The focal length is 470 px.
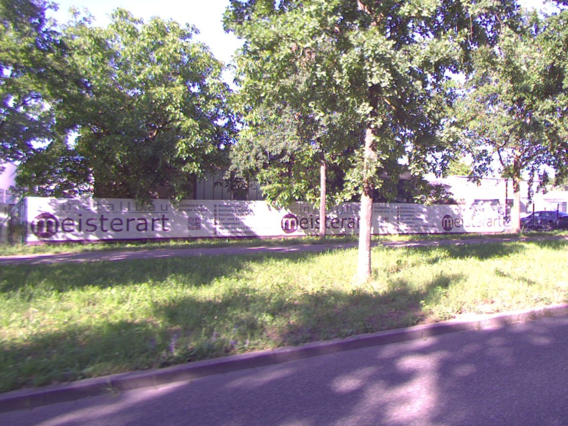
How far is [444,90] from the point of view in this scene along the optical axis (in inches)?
446

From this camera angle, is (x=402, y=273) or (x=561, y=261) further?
(x=561, y=261)

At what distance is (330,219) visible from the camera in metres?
23.5

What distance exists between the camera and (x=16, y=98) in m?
17.4

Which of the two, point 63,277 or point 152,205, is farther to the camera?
point 152,205

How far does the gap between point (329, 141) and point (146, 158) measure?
10912 mm

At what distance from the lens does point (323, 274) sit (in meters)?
9.00

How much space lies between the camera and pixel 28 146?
17007mm

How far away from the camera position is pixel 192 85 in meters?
21.6

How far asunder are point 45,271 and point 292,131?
11.9 metres

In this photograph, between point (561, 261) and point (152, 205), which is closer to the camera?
point (561, 261)

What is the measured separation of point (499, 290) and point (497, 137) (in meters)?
18.9

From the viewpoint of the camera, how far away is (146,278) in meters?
8.53

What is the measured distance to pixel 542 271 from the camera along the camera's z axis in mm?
9237

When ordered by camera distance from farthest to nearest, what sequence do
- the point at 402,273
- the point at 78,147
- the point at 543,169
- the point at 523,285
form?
the point at 543,169, the point at 78,147, the point at 402,273, the point at 523,285

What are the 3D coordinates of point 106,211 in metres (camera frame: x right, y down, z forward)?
(-6.99, -0.08, 19.69)

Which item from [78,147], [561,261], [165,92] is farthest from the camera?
[78,147]

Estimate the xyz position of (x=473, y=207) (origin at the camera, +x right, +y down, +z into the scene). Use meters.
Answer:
(11.40, -0.31, 27.32)

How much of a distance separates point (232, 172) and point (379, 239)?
1069 centimetres

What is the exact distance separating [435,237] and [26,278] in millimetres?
13798

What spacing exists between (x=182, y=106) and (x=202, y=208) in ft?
14.4

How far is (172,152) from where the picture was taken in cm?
1915

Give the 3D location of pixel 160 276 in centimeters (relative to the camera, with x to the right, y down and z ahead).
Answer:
(-225, 113, 914)
